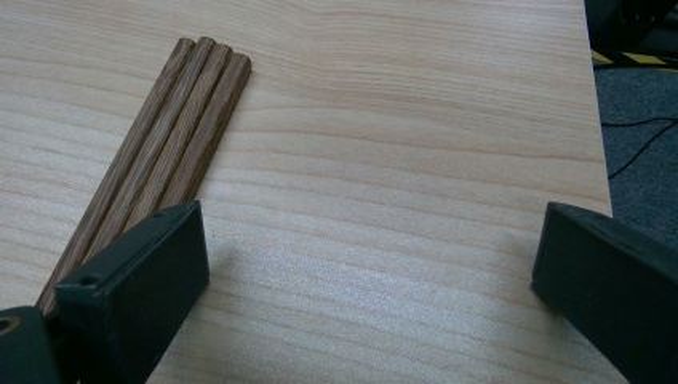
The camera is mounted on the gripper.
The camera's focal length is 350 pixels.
Q1. In the actual world, the spot at pixel (298,37) is how far from the spot at pixel (99,159)? (Unit: centimeters)
A1. 8.6 centimeters.

Q2. depth of the spot at pixel (374,96)
(Unit: centimeters)
A2. 12.6 centimeters.

Q3. What's the distance from my viewpoint to the spot at pixel (490,183)? (Unit: centimeters)
A3. 11.0 centimeters.

Q4. What distance is there between the spot at pixel (135,69) and the spot at pixel (374,96)? (Unit: centimeters)
A4. 9.4 centimeters.

Q5. Work out how far the spot at pixel (298,37) is from the camera's viewpoint. (Unit: centimeters)
A5. 14.1 centimeters.

Q6. Which of these two is further from the camera: the spot at pixel (99,159), the spot at pixel (458,31)?
A6. The spot at pixel (458,31).

Q7. Guess how far the spot at pixel (135,69) is from the lens. (Unit: centimeters)
A7. 13.4 centimeters.

